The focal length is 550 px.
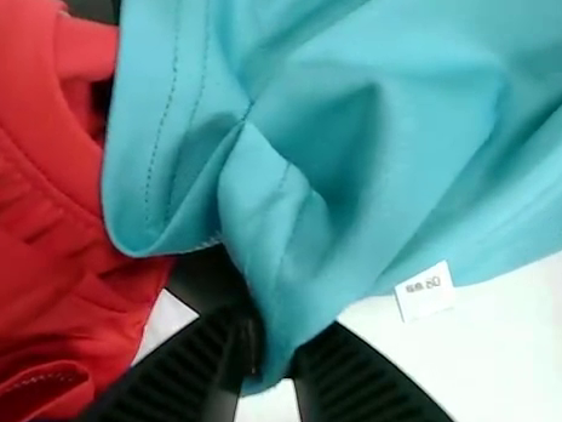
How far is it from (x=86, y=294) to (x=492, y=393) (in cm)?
15.4

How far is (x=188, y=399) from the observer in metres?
0.094

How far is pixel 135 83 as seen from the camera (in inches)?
4.95

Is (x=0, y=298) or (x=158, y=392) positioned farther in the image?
(x=0, y=298)

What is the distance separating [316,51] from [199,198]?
1.84 inches

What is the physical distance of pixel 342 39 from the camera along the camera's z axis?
137 millimetres

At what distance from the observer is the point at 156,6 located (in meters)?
0.127

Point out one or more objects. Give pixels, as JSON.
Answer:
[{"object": "teal shirt", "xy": [397, 95]}]

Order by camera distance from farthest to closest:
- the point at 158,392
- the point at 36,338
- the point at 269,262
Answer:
the point at 36,338 > the point at 269,262 > the point at 158,392

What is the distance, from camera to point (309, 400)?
10.1 centimetres

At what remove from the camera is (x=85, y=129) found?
0.412 ft

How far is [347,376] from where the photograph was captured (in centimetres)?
10.2

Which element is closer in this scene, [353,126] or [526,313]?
[353,126]

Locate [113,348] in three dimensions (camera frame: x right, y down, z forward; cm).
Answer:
(-5.7, 4.7, 18.7)

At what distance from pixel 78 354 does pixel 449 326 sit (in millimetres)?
131

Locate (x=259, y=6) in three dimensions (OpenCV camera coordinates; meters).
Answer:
(-0.005, -0.051, 0.138)

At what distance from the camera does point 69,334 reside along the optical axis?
6.93 inches

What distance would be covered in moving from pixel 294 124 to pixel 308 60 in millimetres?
16
